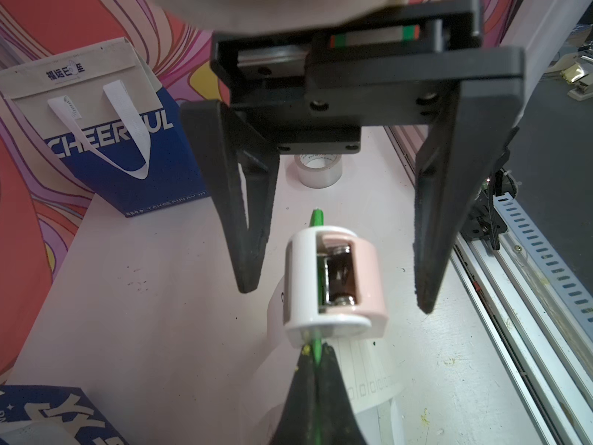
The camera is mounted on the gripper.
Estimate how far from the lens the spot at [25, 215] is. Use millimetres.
500 mm
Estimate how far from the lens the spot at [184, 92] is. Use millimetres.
571 mm
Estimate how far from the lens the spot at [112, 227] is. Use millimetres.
554 mm
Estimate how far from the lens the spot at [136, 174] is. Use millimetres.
462 mm
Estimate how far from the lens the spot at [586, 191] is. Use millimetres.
396 mm
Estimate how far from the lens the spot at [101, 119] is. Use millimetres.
416 mm
